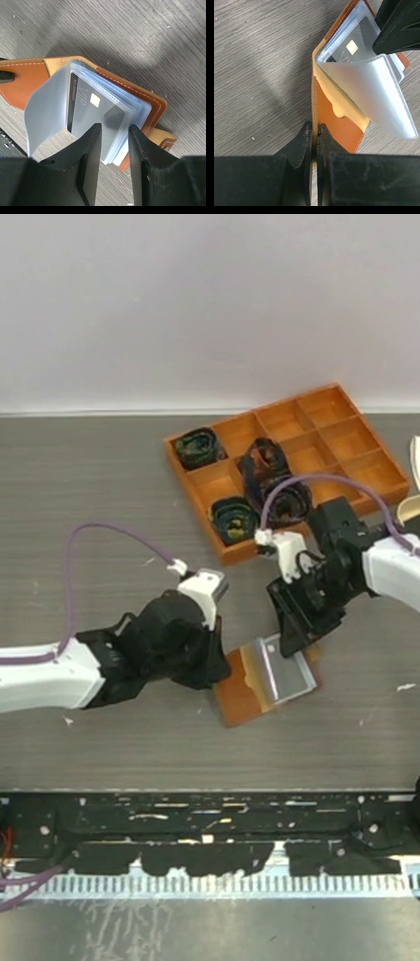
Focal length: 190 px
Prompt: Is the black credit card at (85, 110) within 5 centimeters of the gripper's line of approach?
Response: yes

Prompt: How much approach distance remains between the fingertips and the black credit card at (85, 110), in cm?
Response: 1.5 centimeters

